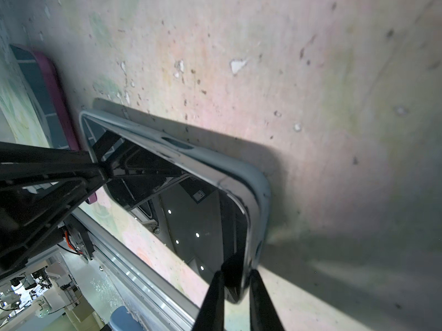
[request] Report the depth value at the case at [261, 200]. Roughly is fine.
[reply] approximately 8 centimetres
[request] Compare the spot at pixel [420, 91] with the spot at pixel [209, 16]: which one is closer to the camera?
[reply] the spot at pixel [420, 91]
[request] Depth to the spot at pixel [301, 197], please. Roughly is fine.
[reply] approximately 7 centimetres
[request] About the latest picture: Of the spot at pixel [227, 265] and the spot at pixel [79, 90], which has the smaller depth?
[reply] the spot at pixel [227, 265]
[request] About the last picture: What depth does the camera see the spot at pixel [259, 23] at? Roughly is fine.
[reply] approximately 6 centimetres
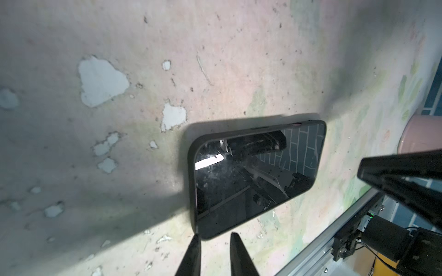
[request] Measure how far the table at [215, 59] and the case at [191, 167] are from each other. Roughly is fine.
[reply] approximately 6 centimetres
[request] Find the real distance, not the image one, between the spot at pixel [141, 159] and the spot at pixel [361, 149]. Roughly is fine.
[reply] approximately 32 centimetres
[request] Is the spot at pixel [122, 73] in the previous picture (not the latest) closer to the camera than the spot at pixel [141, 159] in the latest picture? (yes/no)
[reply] no
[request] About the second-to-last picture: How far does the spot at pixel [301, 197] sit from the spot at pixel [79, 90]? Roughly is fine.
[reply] approximately 18 centimetres
